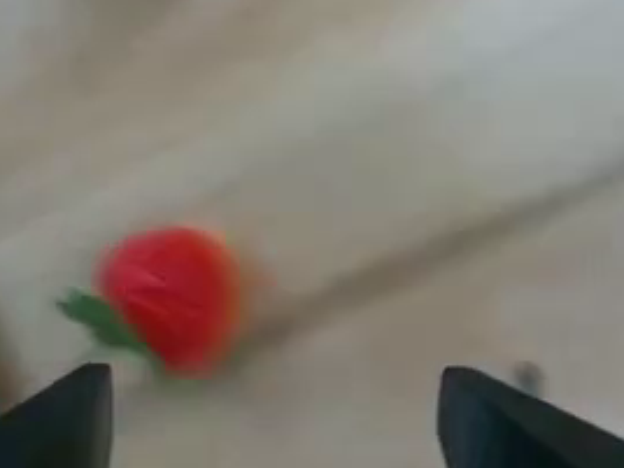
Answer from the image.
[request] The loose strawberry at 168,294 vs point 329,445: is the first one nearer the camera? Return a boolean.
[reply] True
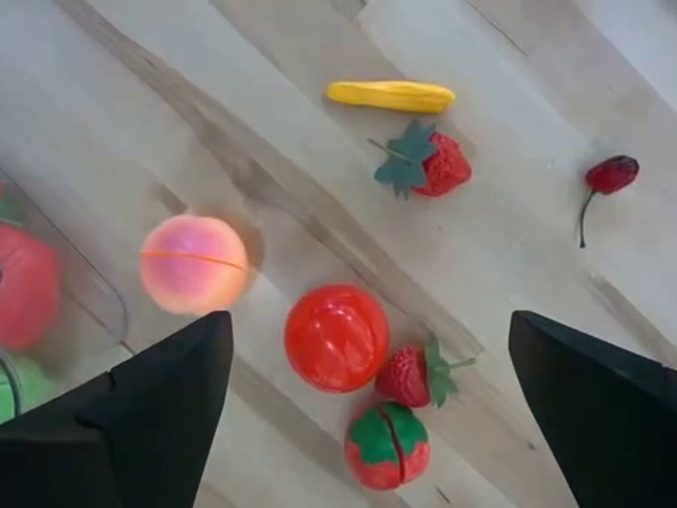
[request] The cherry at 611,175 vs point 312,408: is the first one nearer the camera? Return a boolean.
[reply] True
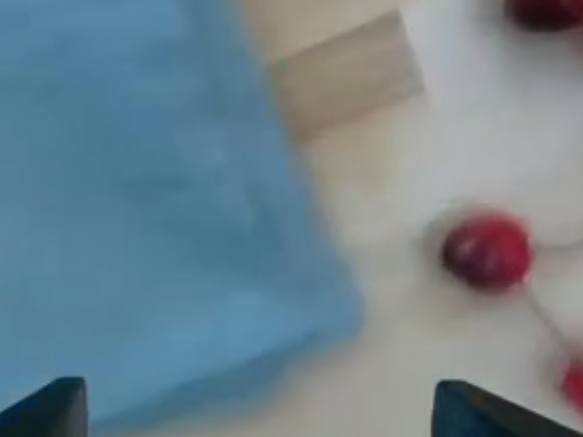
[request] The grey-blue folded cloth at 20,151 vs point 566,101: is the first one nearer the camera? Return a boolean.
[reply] True
